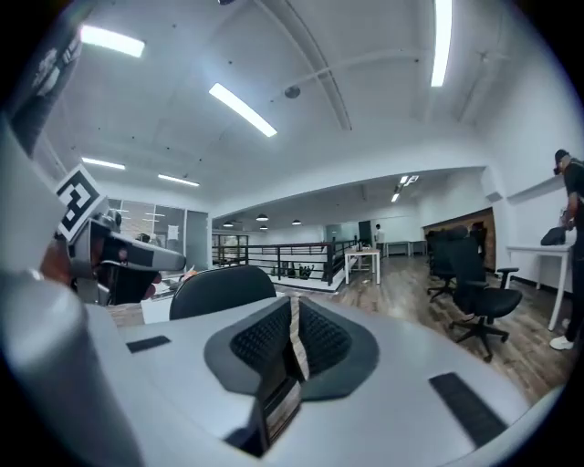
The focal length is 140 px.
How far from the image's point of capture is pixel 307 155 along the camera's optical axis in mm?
3178

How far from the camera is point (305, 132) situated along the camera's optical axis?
2.905m

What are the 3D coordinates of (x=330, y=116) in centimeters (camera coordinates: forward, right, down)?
(239.2, 80.3, -242.3)

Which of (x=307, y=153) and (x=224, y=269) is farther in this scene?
(x=307, y=153)

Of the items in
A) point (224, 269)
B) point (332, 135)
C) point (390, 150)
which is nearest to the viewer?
point (224, 269)

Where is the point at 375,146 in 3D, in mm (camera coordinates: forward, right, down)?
(2339, 1697, -1725)

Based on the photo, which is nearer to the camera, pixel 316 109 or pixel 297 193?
pixel 316 109

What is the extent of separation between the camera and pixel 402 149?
80.56 inches

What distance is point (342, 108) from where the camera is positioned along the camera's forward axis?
2.073 meters

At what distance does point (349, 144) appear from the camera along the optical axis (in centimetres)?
263.7

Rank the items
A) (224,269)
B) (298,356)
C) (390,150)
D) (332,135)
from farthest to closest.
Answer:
(332,135)
(390,150)
(298,356)
(224,269)

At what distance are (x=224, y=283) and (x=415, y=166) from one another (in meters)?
3.240

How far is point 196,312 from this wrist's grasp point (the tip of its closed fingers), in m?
0.396

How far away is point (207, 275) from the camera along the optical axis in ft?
1.315

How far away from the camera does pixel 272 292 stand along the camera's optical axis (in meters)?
0.600

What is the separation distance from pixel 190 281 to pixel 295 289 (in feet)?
9.478

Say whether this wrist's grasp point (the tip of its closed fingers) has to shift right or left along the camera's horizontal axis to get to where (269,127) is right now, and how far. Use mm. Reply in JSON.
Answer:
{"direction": "left", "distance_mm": 373}

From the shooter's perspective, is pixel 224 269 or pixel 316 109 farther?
pixel 316 109

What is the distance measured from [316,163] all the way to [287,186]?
2.988 ft

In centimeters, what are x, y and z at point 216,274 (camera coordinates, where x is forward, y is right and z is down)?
(43.0, -26.3, 15.2)

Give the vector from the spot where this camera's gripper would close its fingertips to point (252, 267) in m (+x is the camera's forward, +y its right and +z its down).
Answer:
(0.466, -0.169, 0.110)

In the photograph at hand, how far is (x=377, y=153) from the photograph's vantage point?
7.639 ft

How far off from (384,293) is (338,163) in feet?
9.223

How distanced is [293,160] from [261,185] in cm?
122.8

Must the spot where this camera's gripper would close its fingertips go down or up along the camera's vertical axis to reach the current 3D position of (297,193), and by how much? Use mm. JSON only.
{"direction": "up", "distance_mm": 940}

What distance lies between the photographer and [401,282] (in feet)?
8.409

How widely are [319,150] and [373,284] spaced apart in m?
3.385
